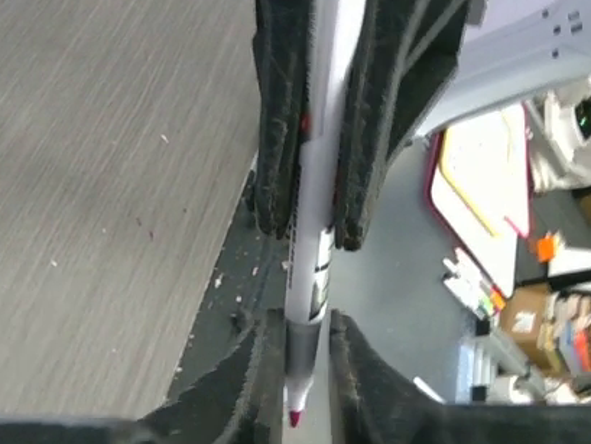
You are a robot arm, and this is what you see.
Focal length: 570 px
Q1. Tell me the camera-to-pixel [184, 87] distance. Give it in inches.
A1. 21.7

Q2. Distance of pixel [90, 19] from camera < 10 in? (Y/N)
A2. N

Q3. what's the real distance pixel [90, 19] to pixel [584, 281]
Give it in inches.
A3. 131.1

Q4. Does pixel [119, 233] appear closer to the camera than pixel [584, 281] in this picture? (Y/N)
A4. Y

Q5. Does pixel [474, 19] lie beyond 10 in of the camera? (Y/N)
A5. N

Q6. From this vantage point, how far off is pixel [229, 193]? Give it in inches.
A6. 22.1

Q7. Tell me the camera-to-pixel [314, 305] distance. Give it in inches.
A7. 5.3

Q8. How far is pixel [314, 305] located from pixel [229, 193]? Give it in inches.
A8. 17.2

